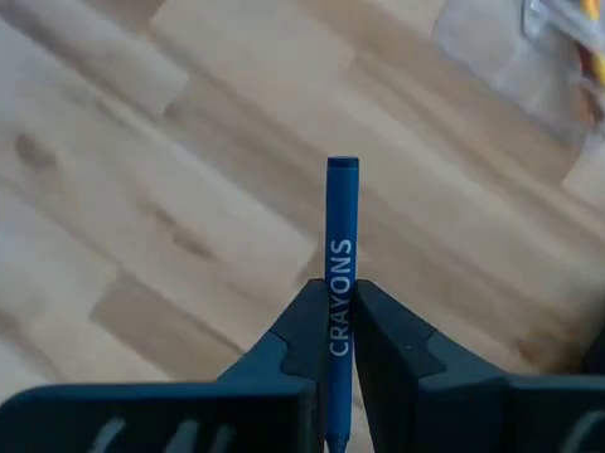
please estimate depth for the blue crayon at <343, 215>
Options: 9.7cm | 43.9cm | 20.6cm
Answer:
9.7cm
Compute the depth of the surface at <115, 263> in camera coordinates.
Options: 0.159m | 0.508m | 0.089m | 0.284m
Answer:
0.284m
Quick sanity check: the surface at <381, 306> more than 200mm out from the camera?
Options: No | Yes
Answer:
No
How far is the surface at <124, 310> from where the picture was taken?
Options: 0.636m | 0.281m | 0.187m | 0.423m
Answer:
0.281m
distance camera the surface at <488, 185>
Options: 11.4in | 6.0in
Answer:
11.4in
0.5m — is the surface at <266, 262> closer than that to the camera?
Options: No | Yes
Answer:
Yes
